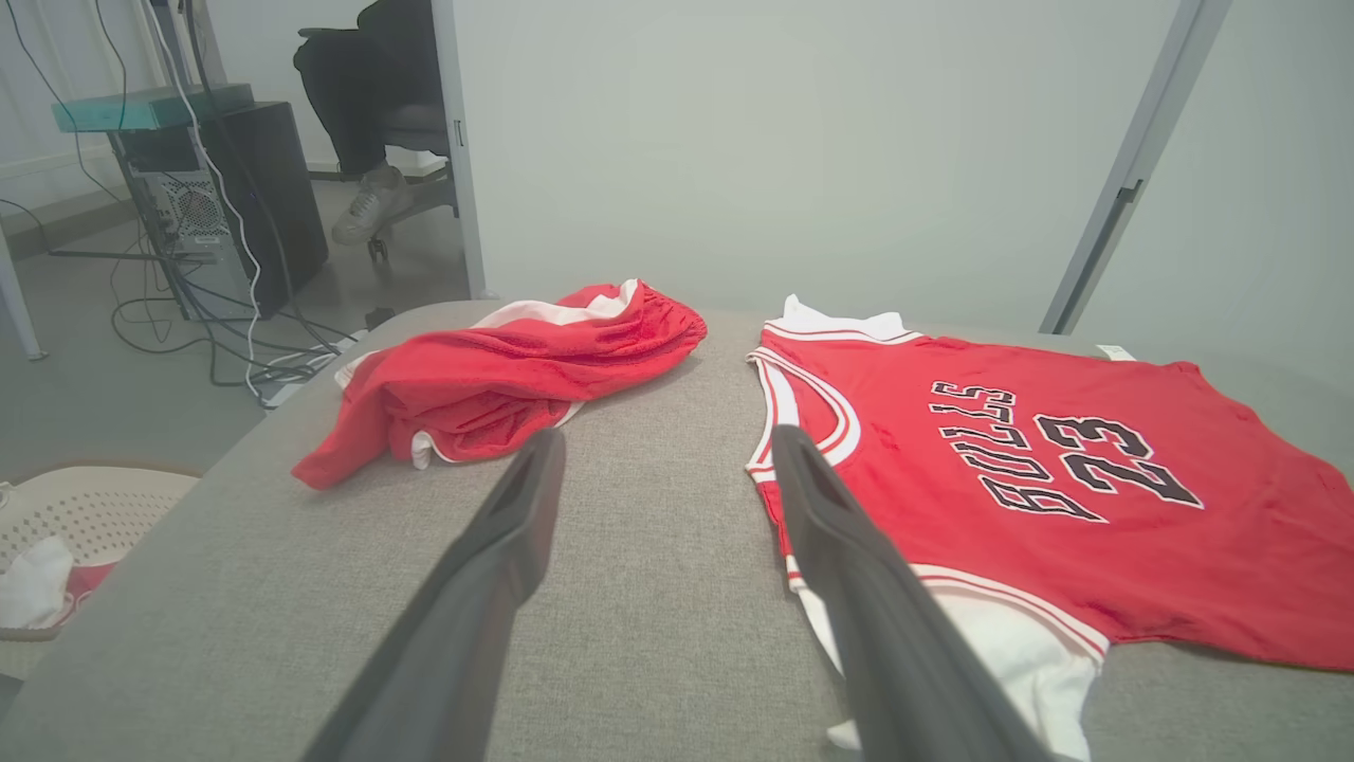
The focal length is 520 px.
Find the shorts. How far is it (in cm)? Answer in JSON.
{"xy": [508, 382], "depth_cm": 31.1}
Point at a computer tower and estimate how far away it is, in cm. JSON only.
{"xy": [213, 202], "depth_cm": 111.2}
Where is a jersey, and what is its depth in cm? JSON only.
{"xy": [1036, 476], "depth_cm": 33.5}
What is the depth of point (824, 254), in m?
0.835
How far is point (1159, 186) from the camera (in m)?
0.753
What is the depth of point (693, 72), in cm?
69.9
